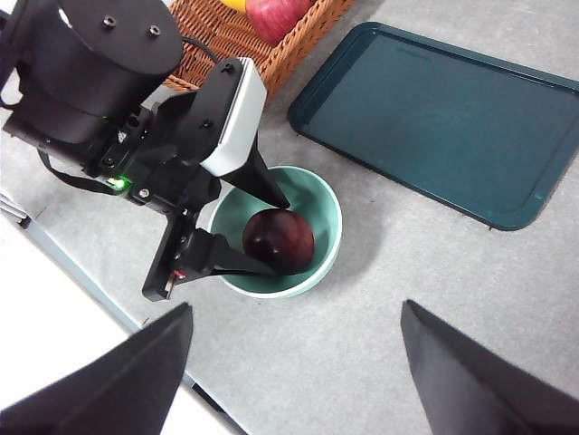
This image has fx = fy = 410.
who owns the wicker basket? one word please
unknown
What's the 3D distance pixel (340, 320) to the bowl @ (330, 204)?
100mm
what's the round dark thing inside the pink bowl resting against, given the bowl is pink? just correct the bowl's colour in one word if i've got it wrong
mint
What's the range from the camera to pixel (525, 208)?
340mm
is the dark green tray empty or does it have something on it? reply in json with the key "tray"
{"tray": "empty"}
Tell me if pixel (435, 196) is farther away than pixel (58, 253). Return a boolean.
false
